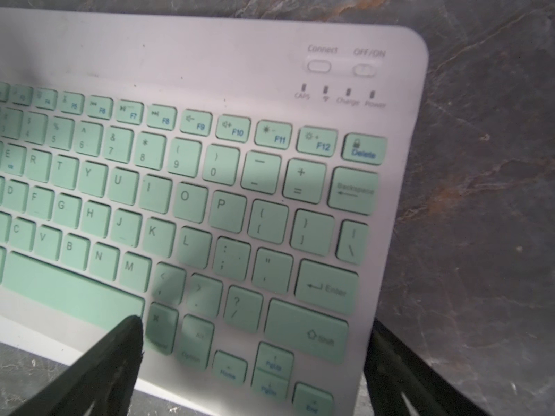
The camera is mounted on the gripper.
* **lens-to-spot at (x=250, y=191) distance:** 9.6 cm
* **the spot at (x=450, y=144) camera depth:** 12.1 cm
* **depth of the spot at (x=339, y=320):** 9.3 cm
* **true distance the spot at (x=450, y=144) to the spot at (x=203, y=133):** 11.6 cm
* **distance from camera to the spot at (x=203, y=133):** 9.7 cm
